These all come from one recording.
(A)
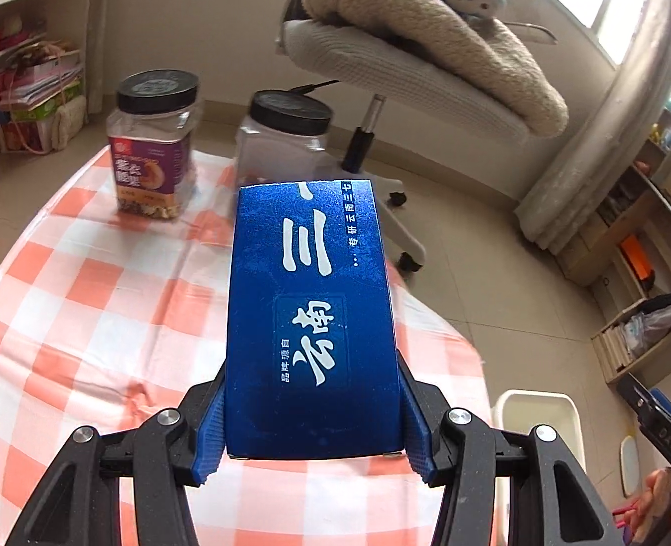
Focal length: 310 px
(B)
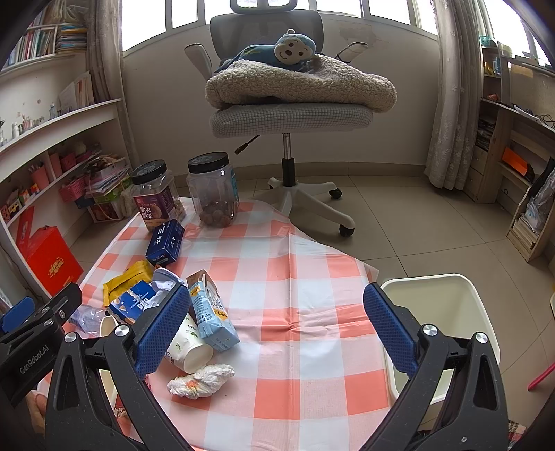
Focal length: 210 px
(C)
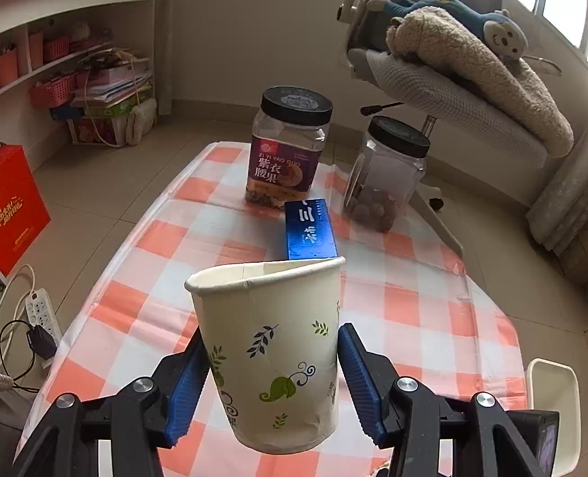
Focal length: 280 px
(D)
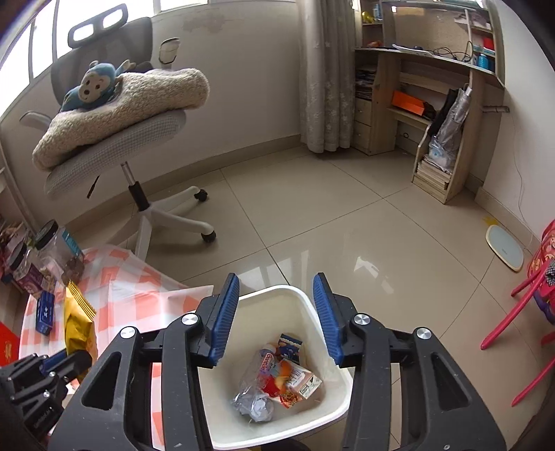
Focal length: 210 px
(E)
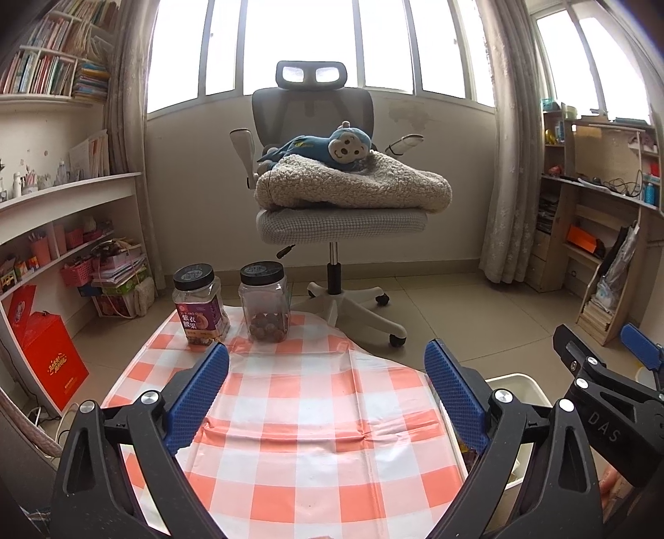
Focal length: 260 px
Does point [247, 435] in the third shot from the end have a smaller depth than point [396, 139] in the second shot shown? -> yes
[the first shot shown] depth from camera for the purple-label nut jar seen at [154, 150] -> roughly 26.3 cm
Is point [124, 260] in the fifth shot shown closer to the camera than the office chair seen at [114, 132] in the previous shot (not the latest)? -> no
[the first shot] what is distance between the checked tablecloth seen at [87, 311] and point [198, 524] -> roughly 22.7 cm
